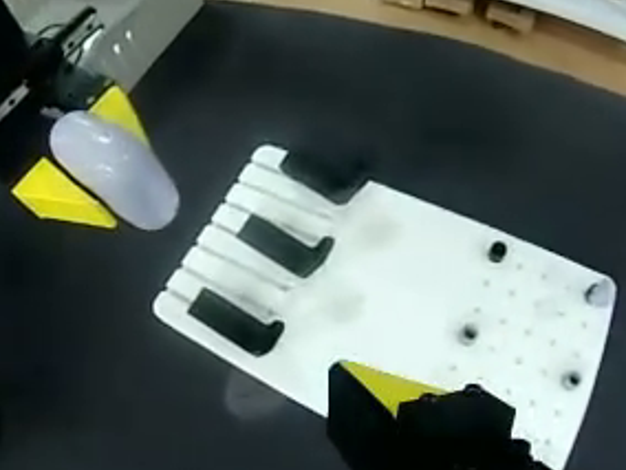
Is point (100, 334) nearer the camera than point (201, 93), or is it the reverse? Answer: Point (100, 334)
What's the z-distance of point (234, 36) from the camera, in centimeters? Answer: 45.0cm
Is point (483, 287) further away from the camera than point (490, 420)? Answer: Yes
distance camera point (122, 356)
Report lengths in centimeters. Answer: 30.0cm
